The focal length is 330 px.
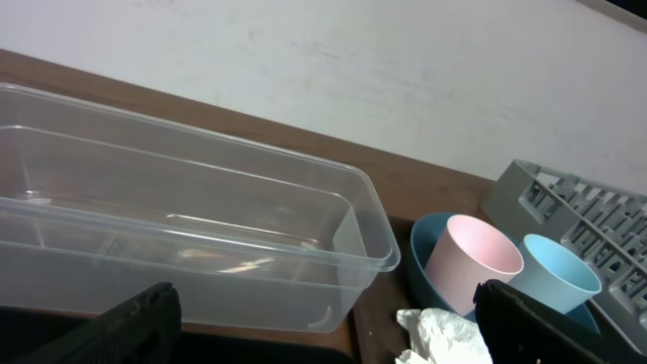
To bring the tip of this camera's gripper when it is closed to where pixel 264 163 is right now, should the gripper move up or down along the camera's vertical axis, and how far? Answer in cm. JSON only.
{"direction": "up", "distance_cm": 5.1}

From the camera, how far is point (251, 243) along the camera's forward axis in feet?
0.645

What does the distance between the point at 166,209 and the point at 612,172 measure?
92.9cm

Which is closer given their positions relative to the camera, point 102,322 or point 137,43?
point 102,322

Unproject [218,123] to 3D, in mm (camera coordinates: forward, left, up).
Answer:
(516, 168, 93)

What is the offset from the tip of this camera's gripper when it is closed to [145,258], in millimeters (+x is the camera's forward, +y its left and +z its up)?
(101, 108, -12)

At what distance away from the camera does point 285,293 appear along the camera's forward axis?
232mm

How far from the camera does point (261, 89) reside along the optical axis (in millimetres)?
557

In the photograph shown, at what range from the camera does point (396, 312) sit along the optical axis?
0.315 m

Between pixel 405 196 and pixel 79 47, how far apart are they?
55.0 centimetres

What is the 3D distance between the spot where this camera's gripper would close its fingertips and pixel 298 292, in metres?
0.145

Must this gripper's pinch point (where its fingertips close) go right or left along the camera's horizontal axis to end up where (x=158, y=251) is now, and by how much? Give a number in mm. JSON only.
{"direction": "left", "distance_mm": 99}

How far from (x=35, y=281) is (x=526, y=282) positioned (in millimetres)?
392

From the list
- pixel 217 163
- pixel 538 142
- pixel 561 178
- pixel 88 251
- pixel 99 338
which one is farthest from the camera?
pixel 538 142

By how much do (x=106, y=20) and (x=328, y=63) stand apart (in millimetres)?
334

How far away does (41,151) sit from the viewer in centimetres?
27.3

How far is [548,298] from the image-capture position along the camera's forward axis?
1.015ft

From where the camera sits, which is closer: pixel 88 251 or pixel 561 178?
pixel 88 251

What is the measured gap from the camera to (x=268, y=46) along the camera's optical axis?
1.703 ft

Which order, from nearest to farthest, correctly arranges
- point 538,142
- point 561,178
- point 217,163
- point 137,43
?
point 217,163
point 137,43
point 561,178
point 538,142

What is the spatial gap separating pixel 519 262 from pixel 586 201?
0.428 meters

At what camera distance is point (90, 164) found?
0.284m

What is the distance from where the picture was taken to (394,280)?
0.352 meters

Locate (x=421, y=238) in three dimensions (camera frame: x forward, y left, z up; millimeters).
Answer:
(368, -107, -62)

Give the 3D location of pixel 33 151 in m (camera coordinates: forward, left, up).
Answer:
(0.272, 0.245, 0.027)

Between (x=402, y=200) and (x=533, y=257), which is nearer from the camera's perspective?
(x=533, y=257)

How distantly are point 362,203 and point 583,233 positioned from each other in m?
0.324
